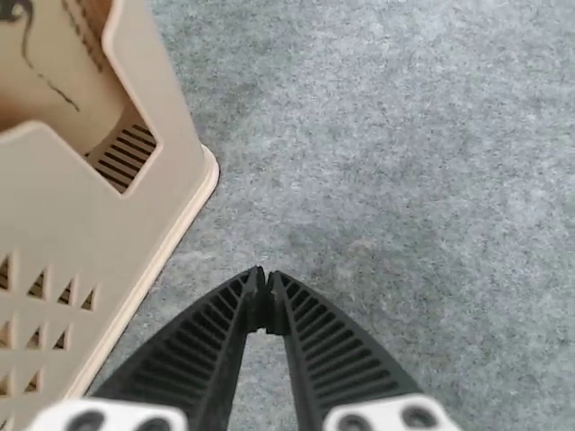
Of the spot at pixel (x=392, y=154) and the spot at pixel (x=4, y=250), the more remote from the camera is the spot at pixel (x=392, y=154).
The camera sees the spot at pixel (x=20, y=334) at a depth of 0.114 m.
Taking depth into account, the spot at pixel (x=392, y=154) and the spot at pixel (x=540, y=331) are 0.101 m apart.
Between the spot at pixel (x=540, y=331) and the spot at pixel (x=28, y=221), the one that lies farther from the camera is the spot at pixel (x=540, y=331).
The depth at the spot at pixel (x=55, y=400) is 0.150 m.
In the real scene, the spot at pixel (x=55, y=400) and the spot at pixel (x=490, y=65) are separated by 0.255 m, point to point.
Straight-line distance, the spot at pixel (x=28, y=221) to the spot at pixel (x=20, y=334): 0.038 m.
Looking through the camera, the spot at pixel (x=490, y=65) is about 0.220 m away.
